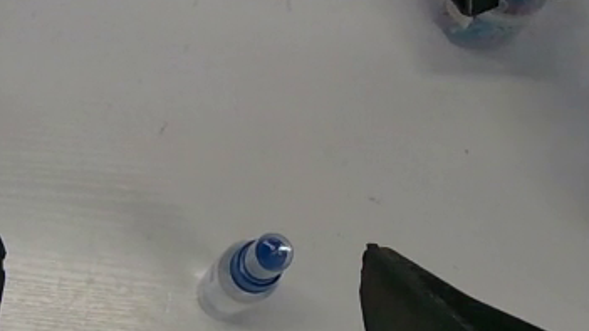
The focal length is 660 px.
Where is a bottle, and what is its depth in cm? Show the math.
Pixel: (247, 273)
Opposite edges: (224, 252), (268, 296)
Span in pixels = sqrt((268 - 224)^2 + (296 - 252)^2) = 62 px
True span: about 2.9 cm
Distance = focal length * true span / span in pixels = 660 * 2.9 / 62 = 30.9 cm
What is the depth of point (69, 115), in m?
0.414
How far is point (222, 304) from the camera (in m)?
0.376
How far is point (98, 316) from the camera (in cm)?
38.1
